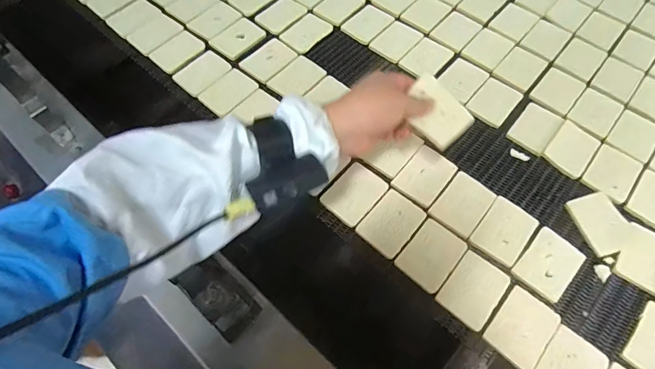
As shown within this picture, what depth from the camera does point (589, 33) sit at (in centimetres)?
66.2

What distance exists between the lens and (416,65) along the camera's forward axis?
628 millimetres

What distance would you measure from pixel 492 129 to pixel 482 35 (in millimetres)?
188

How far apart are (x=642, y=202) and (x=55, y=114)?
97.8 cm

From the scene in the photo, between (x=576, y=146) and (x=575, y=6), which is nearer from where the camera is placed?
(x=576, y=146)

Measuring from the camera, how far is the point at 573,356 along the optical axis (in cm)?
42.8

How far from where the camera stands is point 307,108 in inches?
14.84

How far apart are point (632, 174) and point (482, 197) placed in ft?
0.704

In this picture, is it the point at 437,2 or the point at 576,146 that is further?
the point at 437,2

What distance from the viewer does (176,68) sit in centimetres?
61.9

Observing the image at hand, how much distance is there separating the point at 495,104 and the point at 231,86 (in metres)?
0.395

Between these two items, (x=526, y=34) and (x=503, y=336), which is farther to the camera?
(x=526, y=34)

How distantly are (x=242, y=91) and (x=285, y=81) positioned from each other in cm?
6.7

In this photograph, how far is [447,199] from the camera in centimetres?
51.4

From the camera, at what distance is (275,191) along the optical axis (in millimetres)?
350

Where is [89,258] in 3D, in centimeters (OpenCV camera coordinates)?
(-15.9, 5.0, 26.5)

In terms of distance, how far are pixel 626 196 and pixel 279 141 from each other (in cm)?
46.4

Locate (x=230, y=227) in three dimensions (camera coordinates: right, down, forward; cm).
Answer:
(-9.3, 4.1, 38.2)

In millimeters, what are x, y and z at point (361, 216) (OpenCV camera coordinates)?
(43, 40, 500)

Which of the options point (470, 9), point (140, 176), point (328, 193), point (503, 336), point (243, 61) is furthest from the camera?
point (470, 9)

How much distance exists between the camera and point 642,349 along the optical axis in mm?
430

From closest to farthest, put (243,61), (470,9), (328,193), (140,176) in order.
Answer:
(140,176), (328,193), (243,61), (470,9)

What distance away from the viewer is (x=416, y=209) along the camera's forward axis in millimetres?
506
